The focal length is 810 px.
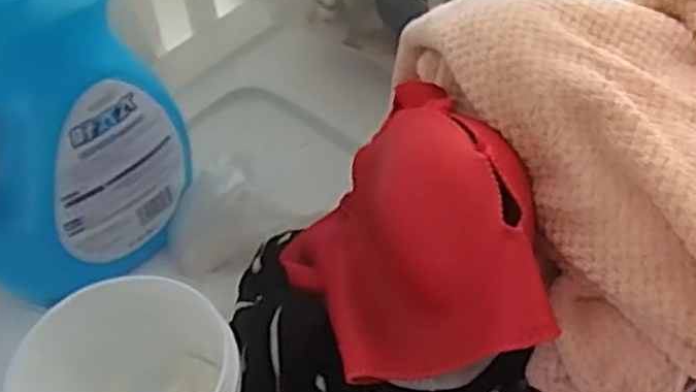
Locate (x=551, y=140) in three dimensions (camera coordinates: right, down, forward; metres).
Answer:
(0.111, -0.030, 0.436)

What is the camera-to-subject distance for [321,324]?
0.515 metres

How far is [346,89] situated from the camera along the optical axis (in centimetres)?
83.6

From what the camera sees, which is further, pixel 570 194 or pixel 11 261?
pixel 11 261

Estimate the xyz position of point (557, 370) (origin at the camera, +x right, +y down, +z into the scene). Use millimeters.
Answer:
(127, 106, 479)

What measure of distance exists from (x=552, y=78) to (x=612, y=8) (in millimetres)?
97

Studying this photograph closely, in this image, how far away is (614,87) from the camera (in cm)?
43.4

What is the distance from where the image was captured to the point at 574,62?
1.465ft

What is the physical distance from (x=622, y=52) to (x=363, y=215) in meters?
0.203

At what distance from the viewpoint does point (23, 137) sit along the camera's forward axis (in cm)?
55.4

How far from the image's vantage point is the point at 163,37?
81.9cm

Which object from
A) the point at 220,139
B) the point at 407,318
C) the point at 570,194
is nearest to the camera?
the point at 570,194

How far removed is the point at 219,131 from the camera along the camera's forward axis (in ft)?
2.333

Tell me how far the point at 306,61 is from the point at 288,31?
3.5cm

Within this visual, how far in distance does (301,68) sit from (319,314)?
363mm

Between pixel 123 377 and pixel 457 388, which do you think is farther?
pixel 123 377

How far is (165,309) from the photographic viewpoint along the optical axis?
55.5cm

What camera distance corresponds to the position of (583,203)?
429 millimetres

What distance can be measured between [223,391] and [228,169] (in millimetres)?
207

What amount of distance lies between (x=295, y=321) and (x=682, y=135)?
0.259 m

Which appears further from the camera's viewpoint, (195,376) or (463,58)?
(195,376)

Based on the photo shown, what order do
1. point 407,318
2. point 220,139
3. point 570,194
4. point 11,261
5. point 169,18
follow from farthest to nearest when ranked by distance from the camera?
point 169,18 → point 220,139 → point 11,261 → point 407,318 → point 570,194

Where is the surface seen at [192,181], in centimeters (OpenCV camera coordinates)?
(-12.0, -1.1, 64.5)
